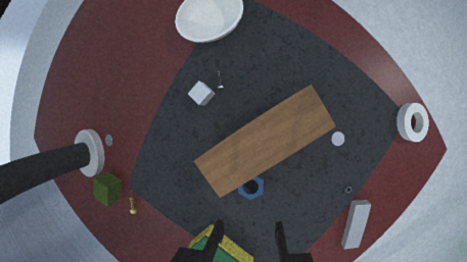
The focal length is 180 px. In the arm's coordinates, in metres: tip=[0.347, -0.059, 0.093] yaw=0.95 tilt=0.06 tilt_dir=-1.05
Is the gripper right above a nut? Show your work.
Nut: at (252, 192)
Spot straight below the gripper: (256, 184)
Error right in the picture ≈ -0.003 m
Error up in the picture ≈ -0.007 m
Picture right, in the arm's axes = (cos(yaw), sin(yaw)) = (cos(0.95), sin(0.95)) = (0.582, 0.813)
Picture up, in the arm's axes = (-sin(yaw), cos(yaw)) = (-0.813, 0.582)
Move = error right * picture right + error up * picture up = -0.003 * (0.582, 0.813) + (-0.007) * (-0.813, 0.582) = (0.004, -0.007) m
Goal = tip + move = (0.347, -0.059) + (0.004, -0.007) = (0.351, -0.066) m
Length of the move = sqrt(0.004^2 + (-0.007)^2) = 0.008 m
Lined up (within 0.02 m)? 0.008 < 0.02, so yes
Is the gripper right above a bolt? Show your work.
Bolt: at (133, 206)
Spot straight below the gripper: (256, 184)
Error right in the picture ≈ -0.213 m
Error up in the picture ≈ -0.051 m
Picture right, in the arm's axes = (cos(yaw), sin(yaw)) = (cos(0.95), sin(0.95)) = (0.582, 0.813)
Picture up, in the arm's axes = (-sin(yaw), cos(yaw)) = (-0.813, 0.582)
Move = error right * picture right + error up * picture up = -0.213 * (0.582, 0.813) + (-0.051) * (-0.813, 0.582) = (-0.083, -0.203) m
Goal = tip + move = (0.347, -0.059) + (-0.083, -0.203) = (0.264, -0.262) m
Length of the move = sqrt((-0.083)^2 + (-0.203)^2) = 0.219 m
Lined up (within 0.02 m)? 0.219 >= 0.02, so no
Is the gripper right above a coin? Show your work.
Coin: at (337, 139)
Spot straight below the gripper: (256, 184)
Error right in the picture ≈ 0.108 m
Error up in the picture ≈ 0.066 m
Picture right, in the arm's axes = (cos(yaw), sin(yaw)) = (cos(0.95), sin(0.95)) = (0.582, 0.813)
Picture up, in the arm's axes = (-sin(yaw), cos(yaw)) = (-0.813, 0.582)
Move = error right * picture right + error up * picture up = 0.108 * (0.582, 0.813) + 0.066 * (-0.813, 0.582) = (0.009, 0.126) m
Goal = tip + move = (0.347, -0.059) + (0.009, 0.126) = (0.356, 0.067) m
Length of the move = sqrt(0.009^2 + 0.126^2) = 0.126 m
Lined up (within 0.02 m)? 0.126 >= 0.02, so no
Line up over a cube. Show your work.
Cube: at (201, 93)
Spot straight below the gripper: (256, 184)
Error right in the picture ≈ -0.066 m
Error up in the picture ≈ 0.120 m
Picture right, in the arm's axes = (cos(yaw), sin(yaw)) = (cos(0.95), sin(0.95)) = (0.582, 0.813)
Picture up, in the arm's axes = (-sin(yaw), cos(yaw)) = (-0.813, 0.582)
Move = error right * picture right + error up * picture up = -0.066 * (0.582, 0.813) + 0.120 * (-0.813, 0.582) = (-0.136, 0.016) m
Goal = tip + move = (0.347, -0.059) + (-0.136, 0.016) = (0.211, -0.043) m
Length of the move = sqrt((-0.136)^2 + 0.016^2) = 0.137 m
Lined up before moving (within 0.02 m)? 0.137 >= 0.02, so no
